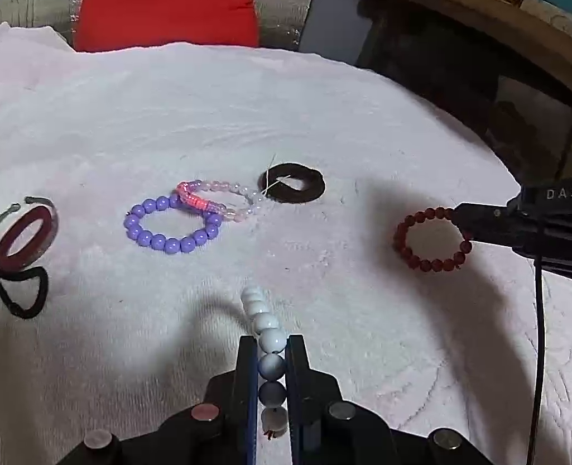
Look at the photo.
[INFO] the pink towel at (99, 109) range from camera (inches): 12.2
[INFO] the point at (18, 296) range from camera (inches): 6.1
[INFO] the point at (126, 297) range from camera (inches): 6.8
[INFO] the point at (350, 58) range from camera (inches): 40.6
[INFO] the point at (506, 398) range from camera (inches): 7.1
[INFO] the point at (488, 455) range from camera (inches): 5.8
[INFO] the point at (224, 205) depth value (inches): 9.1
